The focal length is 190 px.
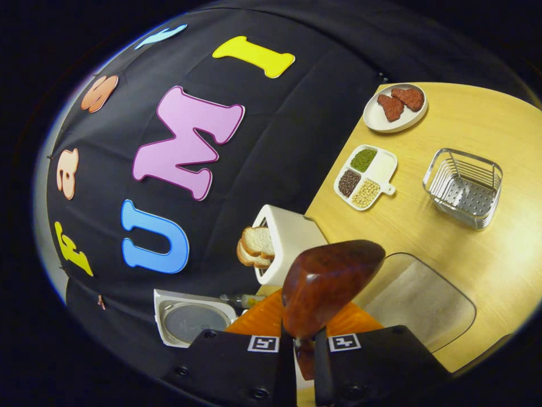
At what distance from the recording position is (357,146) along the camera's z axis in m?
0.45

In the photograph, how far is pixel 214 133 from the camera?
0.51 metres

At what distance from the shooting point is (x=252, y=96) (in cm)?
48.9

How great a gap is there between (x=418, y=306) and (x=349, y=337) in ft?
0.81

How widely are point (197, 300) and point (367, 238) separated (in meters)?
0.42

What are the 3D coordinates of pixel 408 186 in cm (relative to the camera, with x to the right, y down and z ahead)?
(26.3, -4.0, 27.5)

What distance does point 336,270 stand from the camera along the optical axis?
0.06m

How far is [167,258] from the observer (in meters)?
0.59

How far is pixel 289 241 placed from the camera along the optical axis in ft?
1.14

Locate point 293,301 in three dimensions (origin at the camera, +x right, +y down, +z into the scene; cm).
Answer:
(0.8, 4.8, 6.8)

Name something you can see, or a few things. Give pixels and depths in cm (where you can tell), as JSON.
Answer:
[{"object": "wire basket", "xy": [464, 186]}, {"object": "white chopstick holder", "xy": [292, 240], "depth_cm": 35.3}, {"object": "cooker lid", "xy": [190, 316], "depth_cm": 35.1}, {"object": "clear container", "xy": [419, 305]}]

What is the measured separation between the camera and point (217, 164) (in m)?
0.55

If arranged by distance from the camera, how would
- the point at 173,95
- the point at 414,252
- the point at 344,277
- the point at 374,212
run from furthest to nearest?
the point at 173,95
the point at 374,212
the point at 414,252
the point at 344,277

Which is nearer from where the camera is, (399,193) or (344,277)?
(344,277)

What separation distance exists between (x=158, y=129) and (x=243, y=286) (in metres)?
0.77

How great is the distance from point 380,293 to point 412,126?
419 mm

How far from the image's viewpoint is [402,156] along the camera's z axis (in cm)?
30.2

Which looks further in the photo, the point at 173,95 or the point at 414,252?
the point at 173,95
